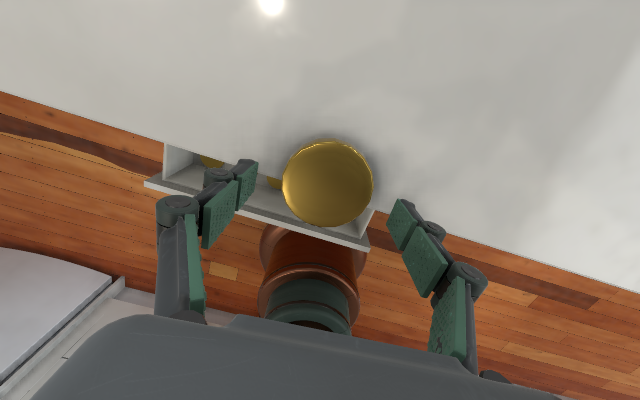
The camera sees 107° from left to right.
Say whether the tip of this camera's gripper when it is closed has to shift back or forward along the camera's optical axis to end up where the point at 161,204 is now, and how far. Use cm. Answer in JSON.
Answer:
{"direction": "back", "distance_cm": 7.4}

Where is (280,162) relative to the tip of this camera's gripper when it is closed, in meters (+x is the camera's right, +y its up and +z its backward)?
(-0.036, 0.032, -0.026)

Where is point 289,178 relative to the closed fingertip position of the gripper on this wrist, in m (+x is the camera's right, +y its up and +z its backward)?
(-0.028, 0.018, -0.016)

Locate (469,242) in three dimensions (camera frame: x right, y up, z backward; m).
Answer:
(0.798, -0.227, -1.284)

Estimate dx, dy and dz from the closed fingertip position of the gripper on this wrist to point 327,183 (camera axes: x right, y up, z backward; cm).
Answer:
(0.2, 1.4, -1.7)

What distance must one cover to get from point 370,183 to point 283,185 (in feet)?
0.223

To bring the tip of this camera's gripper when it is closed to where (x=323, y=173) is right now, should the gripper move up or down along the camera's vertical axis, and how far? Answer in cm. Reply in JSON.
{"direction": "up", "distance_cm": 2.2}

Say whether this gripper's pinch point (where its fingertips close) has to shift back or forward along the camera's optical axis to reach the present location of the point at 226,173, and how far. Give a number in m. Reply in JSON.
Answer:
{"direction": "back", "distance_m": 0.033}

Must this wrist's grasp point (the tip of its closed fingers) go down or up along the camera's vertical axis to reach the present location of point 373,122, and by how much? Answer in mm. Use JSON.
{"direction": "up", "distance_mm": 60}

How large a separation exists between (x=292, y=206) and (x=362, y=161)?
0.218 ft

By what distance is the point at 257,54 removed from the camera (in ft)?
0.540

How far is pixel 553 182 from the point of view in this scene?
0.197 m

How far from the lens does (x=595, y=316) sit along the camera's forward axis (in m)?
1.485

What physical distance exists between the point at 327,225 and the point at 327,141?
0.070 meters

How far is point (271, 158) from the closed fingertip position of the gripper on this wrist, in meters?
0.061

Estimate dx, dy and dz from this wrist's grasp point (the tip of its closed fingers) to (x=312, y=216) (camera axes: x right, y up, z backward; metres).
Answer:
(-0.010, -0.012, -0.030)

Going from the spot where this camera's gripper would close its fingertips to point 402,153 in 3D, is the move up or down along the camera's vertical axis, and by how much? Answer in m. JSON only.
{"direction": "up", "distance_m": 0.038}

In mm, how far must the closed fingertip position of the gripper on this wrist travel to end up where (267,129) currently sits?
73

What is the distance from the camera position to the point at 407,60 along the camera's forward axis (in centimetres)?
16.4

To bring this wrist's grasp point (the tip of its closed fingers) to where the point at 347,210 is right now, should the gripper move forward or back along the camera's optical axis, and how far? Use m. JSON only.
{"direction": "forward", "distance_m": 0.027}
